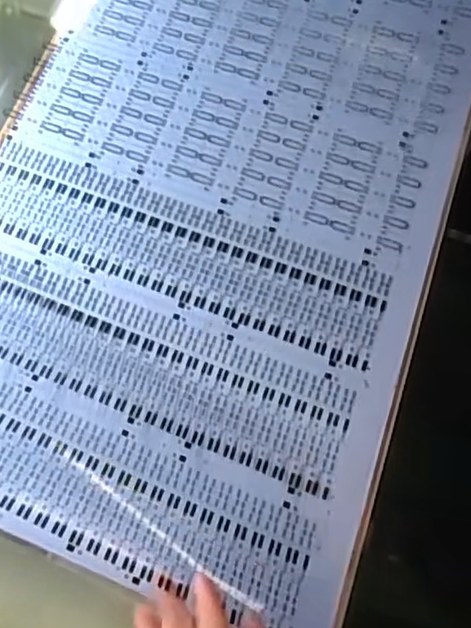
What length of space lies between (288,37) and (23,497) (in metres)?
0.38

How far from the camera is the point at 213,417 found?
39.4cm

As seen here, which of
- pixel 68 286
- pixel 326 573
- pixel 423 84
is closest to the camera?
pixel 326 573

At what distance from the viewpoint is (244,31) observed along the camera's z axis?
468 mm

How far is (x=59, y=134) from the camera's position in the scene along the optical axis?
1.450 ft

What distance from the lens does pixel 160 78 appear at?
45.6 centimetres

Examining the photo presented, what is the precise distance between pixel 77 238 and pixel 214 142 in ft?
0.41

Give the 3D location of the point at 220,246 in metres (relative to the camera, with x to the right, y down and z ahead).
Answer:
(-0.011, -0.049, 0.422)

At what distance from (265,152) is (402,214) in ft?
0.35

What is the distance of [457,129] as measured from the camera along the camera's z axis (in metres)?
0.45

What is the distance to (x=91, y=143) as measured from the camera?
44.0 cm

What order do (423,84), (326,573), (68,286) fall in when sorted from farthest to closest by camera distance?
(423,84) → (68,286) → (326,573)

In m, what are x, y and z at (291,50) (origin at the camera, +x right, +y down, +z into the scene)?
(0.044, -0.209, 0.465)

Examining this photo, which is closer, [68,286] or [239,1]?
[68,286]

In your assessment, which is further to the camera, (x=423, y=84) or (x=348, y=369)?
(x=423, y=84)

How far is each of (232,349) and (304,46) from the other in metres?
0.25

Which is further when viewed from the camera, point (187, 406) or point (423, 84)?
point (423, 84)

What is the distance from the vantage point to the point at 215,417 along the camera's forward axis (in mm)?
394

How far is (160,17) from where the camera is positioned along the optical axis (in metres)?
0.47

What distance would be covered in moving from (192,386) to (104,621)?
5.55 inches

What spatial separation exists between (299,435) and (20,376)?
0.585 feet

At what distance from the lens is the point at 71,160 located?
0.44m

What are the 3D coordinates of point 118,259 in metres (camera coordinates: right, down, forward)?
(-0.082, -0.040, 0.418)
